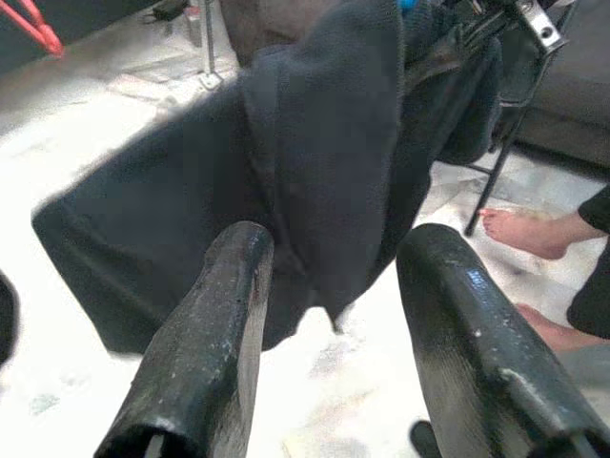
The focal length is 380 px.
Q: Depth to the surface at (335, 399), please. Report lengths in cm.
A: 78.8 centimeters
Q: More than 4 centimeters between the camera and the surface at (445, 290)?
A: yep
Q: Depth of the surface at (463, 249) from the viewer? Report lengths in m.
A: 0.083 meters
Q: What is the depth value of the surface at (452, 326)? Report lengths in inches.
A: 2.6 inches
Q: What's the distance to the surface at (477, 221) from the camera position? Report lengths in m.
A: 1.108 meters
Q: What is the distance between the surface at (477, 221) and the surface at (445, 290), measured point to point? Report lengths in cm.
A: 114.1 centimeters
